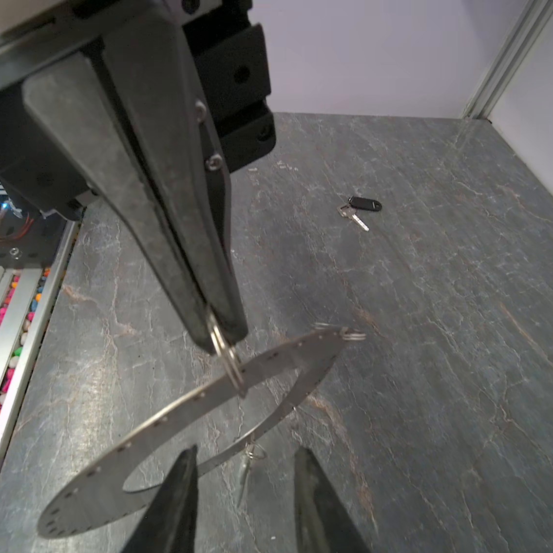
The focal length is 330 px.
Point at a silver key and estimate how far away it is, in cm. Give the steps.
Location: (345, 210)
Opposite edges: (340, 206), (369, 229)
Span in pixels = sqrt((369 - 340)**2 + (229 - 206)**2) = 37 px
Physical span ~ 5.0 cm
Depth = focal length * physical span / span in pixels = 330 * 5.0 / 37 = 44.6 cm
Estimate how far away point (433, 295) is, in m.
0.391
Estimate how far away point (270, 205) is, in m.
0.463
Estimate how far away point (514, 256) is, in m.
0.436
